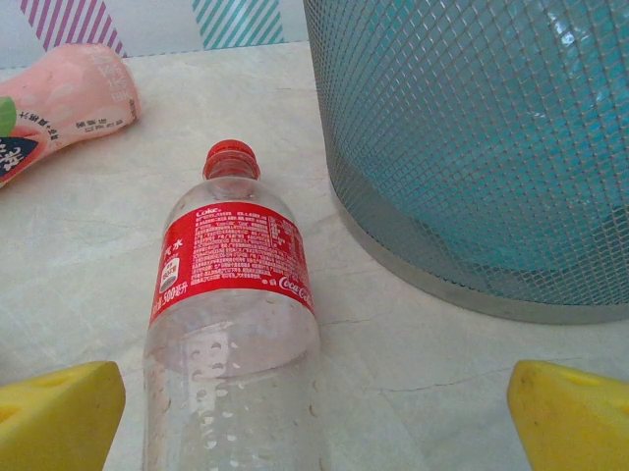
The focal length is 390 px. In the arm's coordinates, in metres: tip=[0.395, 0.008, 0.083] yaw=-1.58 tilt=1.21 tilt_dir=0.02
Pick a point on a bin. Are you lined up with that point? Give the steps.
Bin: at (472, 147)
Where the gripper would land if it went straight down: (330, 455)
Offset right in the picture: about 0.053 m
Offset up in the picture: about 0.069 m
Picture right, in the arm's axes = (cos(yaw), sin(yaw)) = (cos(-1.58), sin(-1.58)) = (-0.009, -1.000)
Picture up, in the arm's axes = (-sin(yaw), cos(yaw)) = (1.000, -0.009)
Move = offset right * picture right + offset up * picture up = 0.053 * (-0.009, -1.000) + 0.069 * (1.000, -0.009) = (0.069, -0.054) m
Target = tip + move = (0.395, 0.008) + (0.069, -0.054) = (0.464, -0.046) m
Length of the move = sqrt(0.069^2 + (-0.054)^2) = 0.088 m
Lined up (within 0.02 m)? 0.088 >= 0.02, so no
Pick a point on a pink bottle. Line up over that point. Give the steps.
Pink bottle: at (59, 98)
Where the gripper would land if it went straight down: (330, 455)
Offset right in the picture: about -0.173 m
Offset up in the picture: about 0.205 m
Picture right, in the arm's axes = (cos(yaw), sin(yaw)) = (cos(-1.58), sin(-1.58)) = (-0.009, -1.000)
Picture up, in the arm's axes = (-sin(yaw), cos(yaw)) = (1.000, -0.009)
Move = offset right * picture right + offset up * picture up = -0.173 * (-0.009, -1.000) + 0.205 * (1.000, -0.009) = (0.207, 0.171) m
Target = tip + move = (0.395, 0.008) + (0.207, 0.171) = (0.602, 0.179) m
Length of the move = sqrt(0.207^2 + 0.171^2) = 0.268 m
Lined up to begin with (within 0.02 m)? 0.268 >= 0.02, so no
